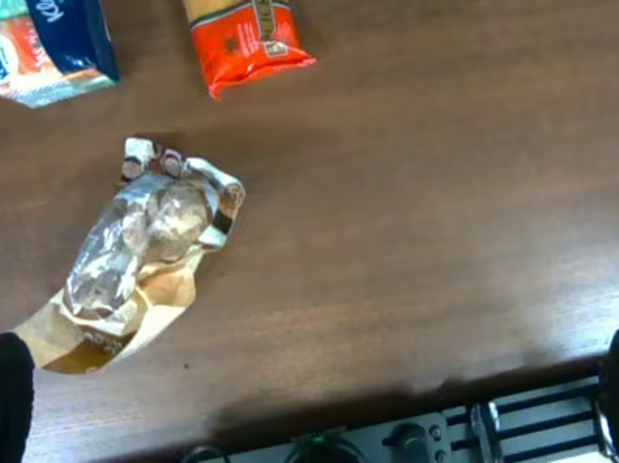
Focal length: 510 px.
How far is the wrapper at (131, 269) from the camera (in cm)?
36.9
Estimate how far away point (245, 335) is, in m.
0.412
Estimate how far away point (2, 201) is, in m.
0.403
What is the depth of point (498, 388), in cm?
42.4
